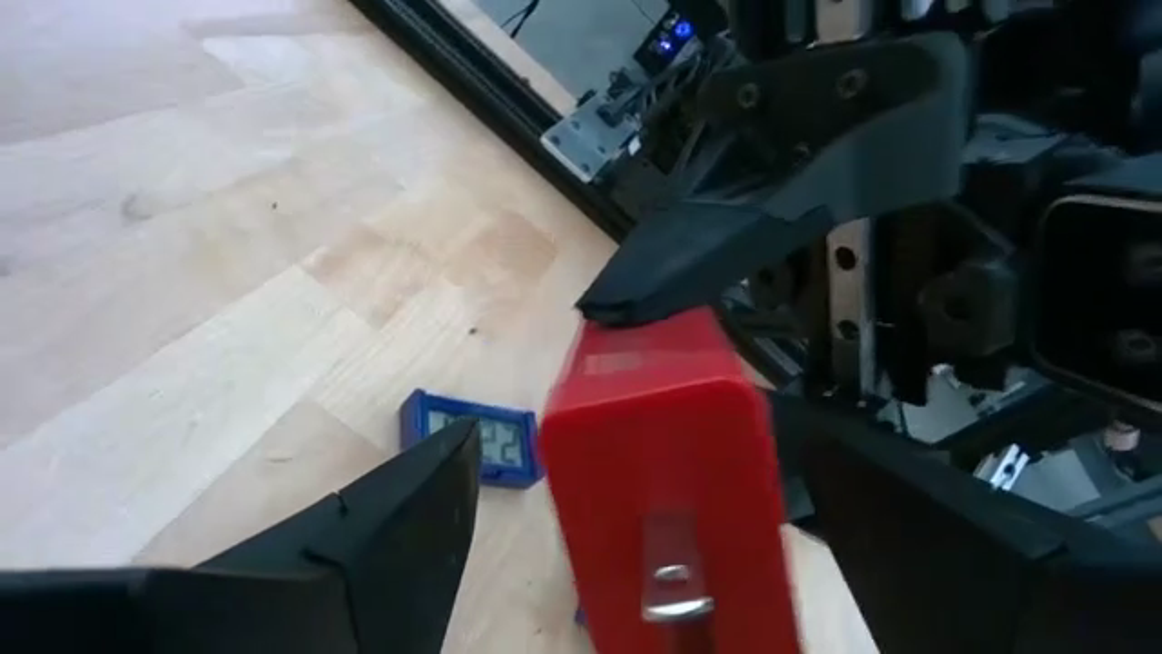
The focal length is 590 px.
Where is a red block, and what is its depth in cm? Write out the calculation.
Position in the image: (656, 427)
Edges: (555, 505), (777, 477)
Span in pixels = √((777 − 555)² + (505 − 477)²) = 224 px
Physical span ≈ 2.7 cm
Distance from the camera = focal length × physical span ÷ span in pixels = 590 × 2.7 ÷ 224 = 7.1 cm
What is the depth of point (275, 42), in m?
0.344
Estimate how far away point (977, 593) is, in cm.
6.5
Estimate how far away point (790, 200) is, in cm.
10.8
